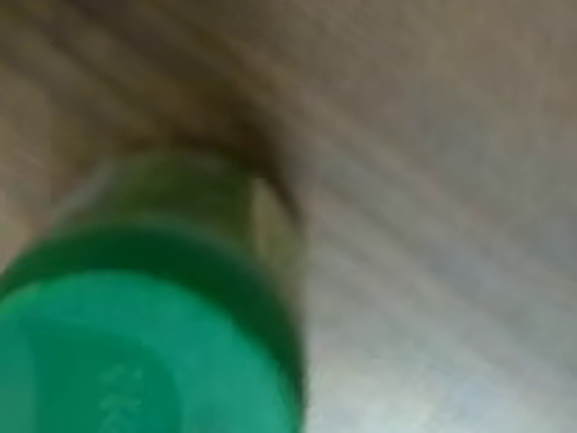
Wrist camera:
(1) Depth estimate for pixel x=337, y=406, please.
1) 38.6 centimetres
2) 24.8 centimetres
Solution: 2) 24.8 centimetres
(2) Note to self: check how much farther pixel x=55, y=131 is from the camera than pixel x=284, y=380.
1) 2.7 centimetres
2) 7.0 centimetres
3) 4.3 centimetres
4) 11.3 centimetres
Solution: 2) 7.0 centimetres
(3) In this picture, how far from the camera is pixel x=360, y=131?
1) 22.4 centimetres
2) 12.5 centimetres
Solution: 1) 22.4 centimetres
